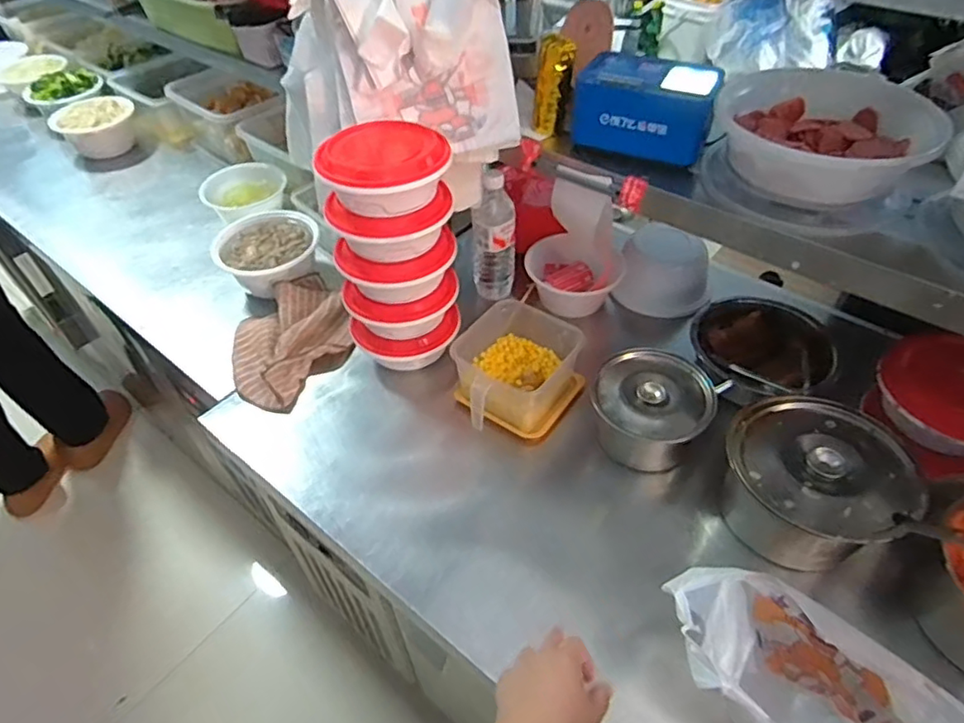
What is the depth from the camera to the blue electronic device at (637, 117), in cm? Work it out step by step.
Edges: (574, 91), (712, 119)
Physical span across the view ≈ 18.4 cm
Apparent span = sqrt((712 - 574)^2 + (119 - 91)^2) = 141 px
Focal length ≈ 590 px
Distance = focal length * physical span / apparent span = 590 * 18.4 / 141 = 77.0 cm
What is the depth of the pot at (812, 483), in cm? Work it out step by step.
Edges: (721, 495), (929, 495)
Physical span across the view ≈ 24.3 cm
Apparent span = 929 - 721 = 208 px
Distance = focal length * physical span / apparent span = 590 * 24.3 / 208 = 68.9 cm
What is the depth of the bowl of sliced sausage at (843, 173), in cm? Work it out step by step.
Edges: (711, 132), (953, 132)
Physical span across the view ≈ 27.8 cm
Apparent span = 953 - 711 = 242 px
Distance = focal length * physical span / apparent span = 590 * 27.8 / 242 = 67.8 cm
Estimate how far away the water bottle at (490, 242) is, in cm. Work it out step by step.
Edges: (494, 169), (493, 302)
Physical span across the view ≈ 21.9 cm
Apparent span = sqrt((494 - 493)^2 + (302 - 169)^2) = 133 px
Distance = focal length * physical span / apparent span = 590 * 21.9 / 133 = 97.2 cm
